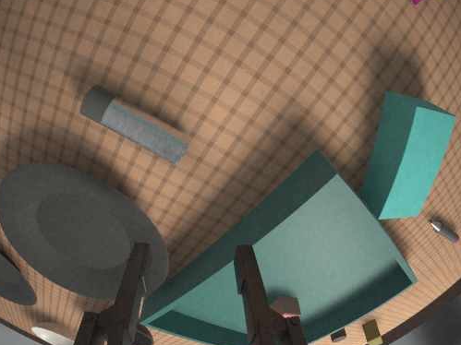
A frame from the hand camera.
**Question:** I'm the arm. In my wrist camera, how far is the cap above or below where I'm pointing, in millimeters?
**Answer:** Down: 259 mm.

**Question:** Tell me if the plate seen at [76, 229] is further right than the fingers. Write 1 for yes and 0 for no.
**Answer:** 0

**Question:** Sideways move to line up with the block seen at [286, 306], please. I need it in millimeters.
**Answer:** Right: 107 mm.

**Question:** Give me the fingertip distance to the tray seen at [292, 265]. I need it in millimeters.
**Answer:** About 128 mm.

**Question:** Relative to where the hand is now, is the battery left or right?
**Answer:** Left.

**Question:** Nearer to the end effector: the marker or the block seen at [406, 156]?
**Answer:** The block.

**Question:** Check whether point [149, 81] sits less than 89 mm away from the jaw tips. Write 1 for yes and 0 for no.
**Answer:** 0

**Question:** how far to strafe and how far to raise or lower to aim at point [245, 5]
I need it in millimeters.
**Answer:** Right: 30 mm, up: 149 mm.

